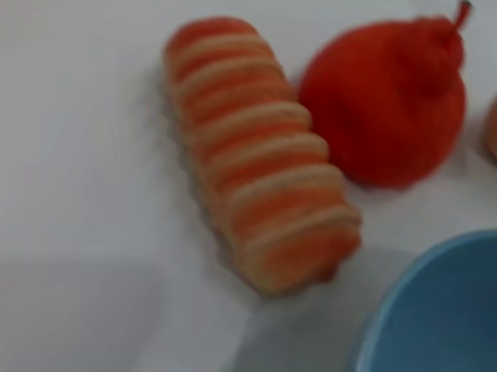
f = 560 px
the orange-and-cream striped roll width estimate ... 6 centimeters.
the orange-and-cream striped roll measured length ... 14 centimeters.
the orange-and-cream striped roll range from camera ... 24 centimeters.
